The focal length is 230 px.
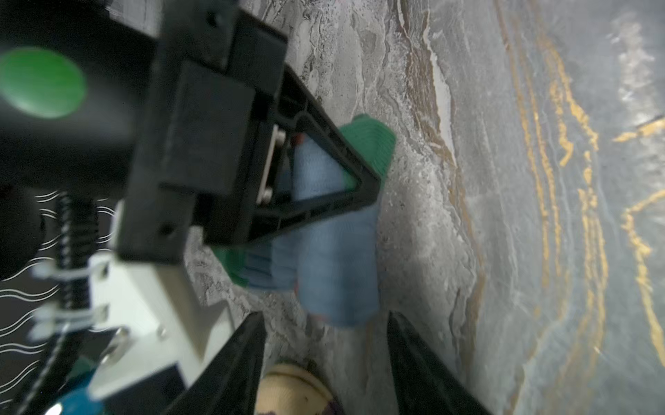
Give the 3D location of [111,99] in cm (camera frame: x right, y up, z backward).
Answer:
(-5.8, 2.4, -6.2)

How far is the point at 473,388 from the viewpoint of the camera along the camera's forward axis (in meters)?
0.115

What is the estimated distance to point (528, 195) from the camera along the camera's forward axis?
102 mm

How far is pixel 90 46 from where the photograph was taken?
60mm

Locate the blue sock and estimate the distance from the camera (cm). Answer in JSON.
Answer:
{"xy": [338, 258], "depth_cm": 12.1}

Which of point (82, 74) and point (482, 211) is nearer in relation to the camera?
point (82, 74)

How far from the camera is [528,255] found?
102 mm

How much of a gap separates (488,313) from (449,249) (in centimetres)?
3.1

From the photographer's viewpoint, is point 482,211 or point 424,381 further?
point 482,211

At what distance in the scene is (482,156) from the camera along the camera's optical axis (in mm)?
112

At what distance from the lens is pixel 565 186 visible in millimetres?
95

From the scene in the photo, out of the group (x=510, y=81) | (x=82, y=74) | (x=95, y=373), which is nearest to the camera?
(x=82, y=74)

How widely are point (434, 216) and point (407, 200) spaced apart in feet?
0.054

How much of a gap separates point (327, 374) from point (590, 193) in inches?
6.89

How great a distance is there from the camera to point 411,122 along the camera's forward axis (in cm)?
13.2

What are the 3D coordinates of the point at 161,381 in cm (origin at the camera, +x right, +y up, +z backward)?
(-6.0, -6.4, -8.5)

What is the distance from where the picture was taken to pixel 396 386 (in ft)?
0.287

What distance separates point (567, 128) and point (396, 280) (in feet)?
0.333
